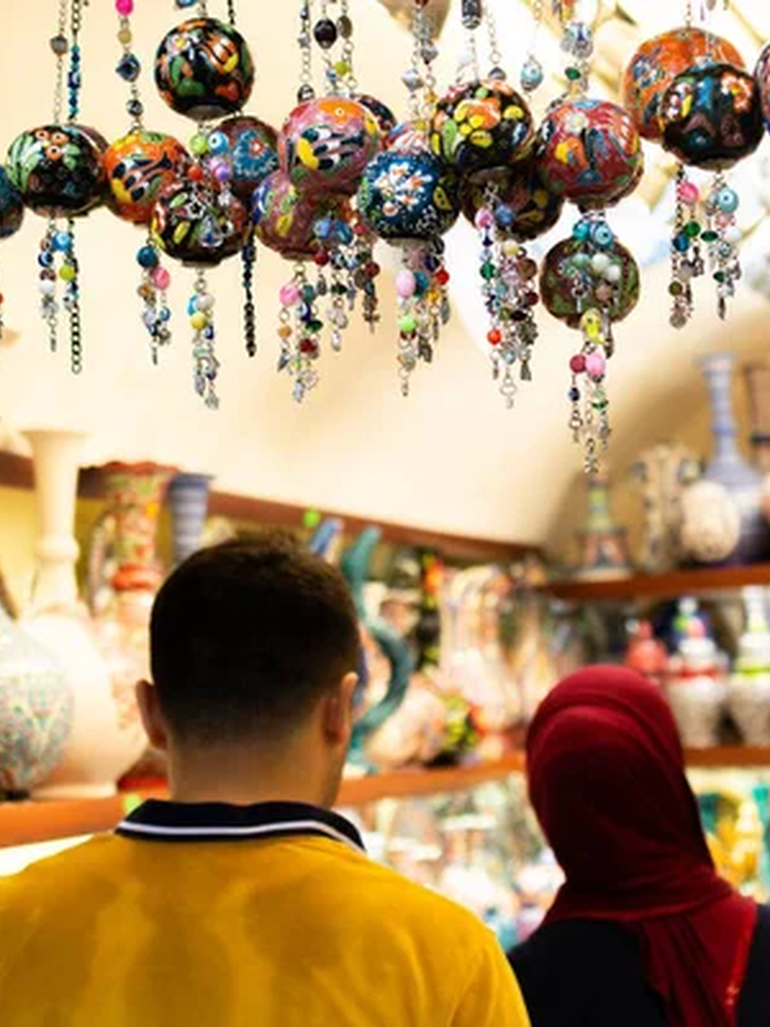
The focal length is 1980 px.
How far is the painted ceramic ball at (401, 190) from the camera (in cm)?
156.6
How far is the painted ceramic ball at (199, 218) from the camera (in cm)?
166.5
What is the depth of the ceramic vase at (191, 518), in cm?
310.7
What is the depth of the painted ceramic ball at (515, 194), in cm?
159.5
